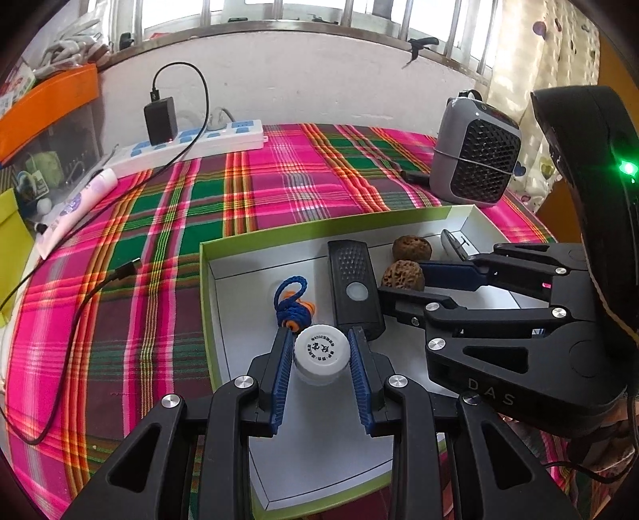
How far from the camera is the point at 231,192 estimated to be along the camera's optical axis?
23.0 centimetres

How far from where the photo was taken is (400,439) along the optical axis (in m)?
0.054

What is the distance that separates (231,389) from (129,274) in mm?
149

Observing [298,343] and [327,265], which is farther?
[327,265]

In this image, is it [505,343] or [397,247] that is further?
[397,247]

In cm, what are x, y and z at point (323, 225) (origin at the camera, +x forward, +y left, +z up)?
(15.9, -0.3, 3.0)

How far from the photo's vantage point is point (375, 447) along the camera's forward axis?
0.335 feet

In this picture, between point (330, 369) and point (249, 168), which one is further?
point (249, 168)

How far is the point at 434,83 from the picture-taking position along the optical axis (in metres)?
0.422

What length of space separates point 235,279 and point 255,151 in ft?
0.737

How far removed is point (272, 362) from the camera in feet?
0.292

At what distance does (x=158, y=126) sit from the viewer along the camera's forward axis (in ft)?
0.805

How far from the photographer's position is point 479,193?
238 mm

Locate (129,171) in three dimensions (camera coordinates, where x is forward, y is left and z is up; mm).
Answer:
(252, 272, 144)

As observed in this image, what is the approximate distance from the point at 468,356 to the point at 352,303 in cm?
7.2

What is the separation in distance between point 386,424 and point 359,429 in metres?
0.057

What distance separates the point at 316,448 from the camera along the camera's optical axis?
0.100m
